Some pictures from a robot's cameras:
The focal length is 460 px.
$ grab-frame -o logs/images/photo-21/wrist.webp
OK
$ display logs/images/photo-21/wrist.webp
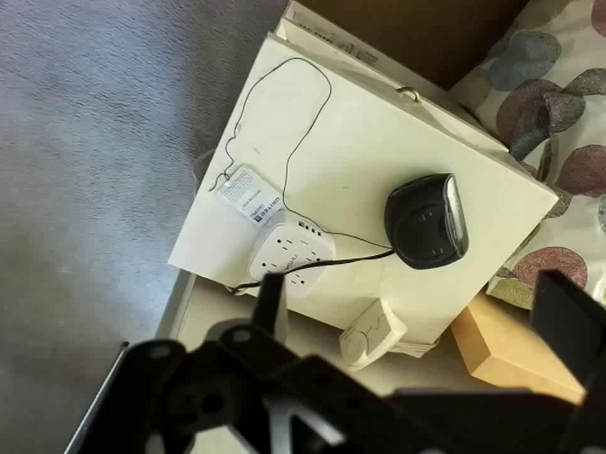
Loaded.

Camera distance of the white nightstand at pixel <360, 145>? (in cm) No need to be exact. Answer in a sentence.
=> The white nightstand at pixel <360, 145> has a depth from the camera of 60 cm.
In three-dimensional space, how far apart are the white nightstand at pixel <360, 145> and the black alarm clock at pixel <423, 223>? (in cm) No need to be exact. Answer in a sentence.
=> The Euclidean distance from the white nightstand at pixel <360, 145> to the black alarm clock at pixel <423, 223> measures 13 cm.
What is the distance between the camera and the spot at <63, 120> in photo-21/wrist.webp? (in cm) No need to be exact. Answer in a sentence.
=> By my estimate, the spot at <63, 120> in photo-21/wrist.webp is 130 cm from the camera.
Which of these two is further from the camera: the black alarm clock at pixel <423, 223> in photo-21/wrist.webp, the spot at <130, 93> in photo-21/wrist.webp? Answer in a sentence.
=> Ranking the black alarm clock at pixel <423, 223> in photo-21/wrist.webp and the spot at <130, 93> in photo-21/wrist.webp by depth, the farther comes out as the spot at <130, 93> in photo-21/wrist.webp.
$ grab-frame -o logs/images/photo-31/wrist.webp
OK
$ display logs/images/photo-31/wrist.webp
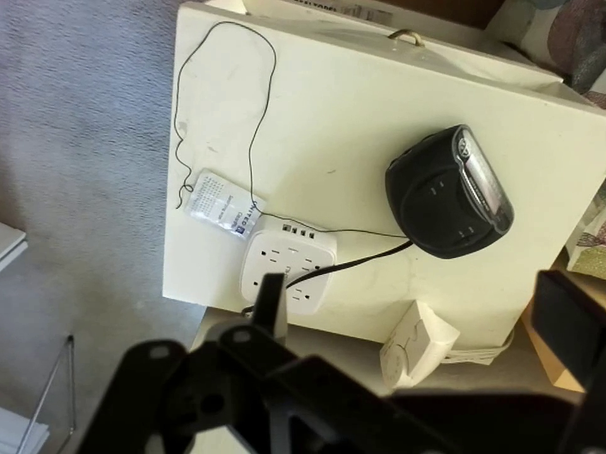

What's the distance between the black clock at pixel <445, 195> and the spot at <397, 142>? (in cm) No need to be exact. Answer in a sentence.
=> The Euclidean distance from the black clock at pixel <445, 195> to the spot at <397, 142> measures 8 cm.
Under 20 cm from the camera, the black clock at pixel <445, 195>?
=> Nope.
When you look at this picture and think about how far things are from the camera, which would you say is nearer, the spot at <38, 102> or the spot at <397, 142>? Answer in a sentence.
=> Comparing how far the spot at <38, 102> and the spot at <397, 142> are from the camera, the nearer is the spot at <397, 142>.
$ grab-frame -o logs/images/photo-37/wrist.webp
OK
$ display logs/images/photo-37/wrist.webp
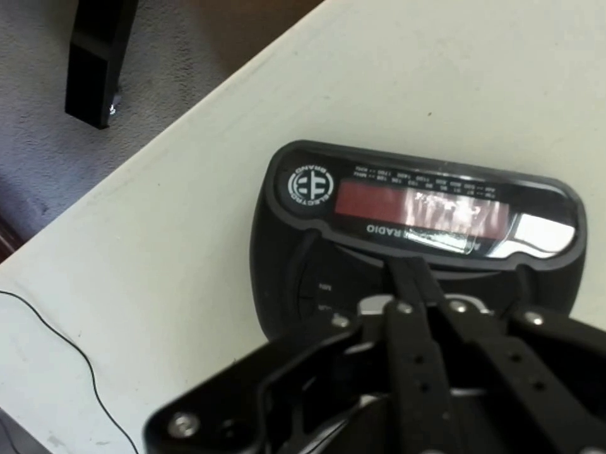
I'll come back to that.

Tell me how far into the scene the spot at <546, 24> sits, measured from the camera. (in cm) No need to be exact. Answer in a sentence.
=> The depth of the spot at <546, 24> is 18 cm.
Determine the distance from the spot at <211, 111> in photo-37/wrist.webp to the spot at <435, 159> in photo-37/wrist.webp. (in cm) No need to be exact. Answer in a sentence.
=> The spot at <211, 111> in photo-37/wrist.webp and the spot at <435, 159> in photo-37/wrist.webp are 10 cm apart.
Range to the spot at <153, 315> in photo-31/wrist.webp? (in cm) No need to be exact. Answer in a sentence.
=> Measured from the camera, the spot at <153, 315> in photo-31/wrist.webp is 160 cm away.
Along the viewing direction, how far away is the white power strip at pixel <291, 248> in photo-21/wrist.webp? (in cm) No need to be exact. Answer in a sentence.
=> The depth of the white power strip at pixel <291, 248> in photo-21/wrist.webp is 64 cm.
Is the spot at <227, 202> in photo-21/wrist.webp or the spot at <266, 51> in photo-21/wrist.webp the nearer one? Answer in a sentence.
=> Of the two, the spot at <227, 202> in photo-21/wrist.webp and the spot at <266, 51> in photo-21/wrist.webp, the one nearest the camera is the spot at <266, 51> in photo-21/wrist.webp.
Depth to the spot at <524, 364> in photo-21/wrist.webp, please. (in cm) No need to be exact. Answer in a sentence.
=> In camera coordinates, the spot at <524, 364> in photo-21/wrist.webp has a depth of 72 cm.
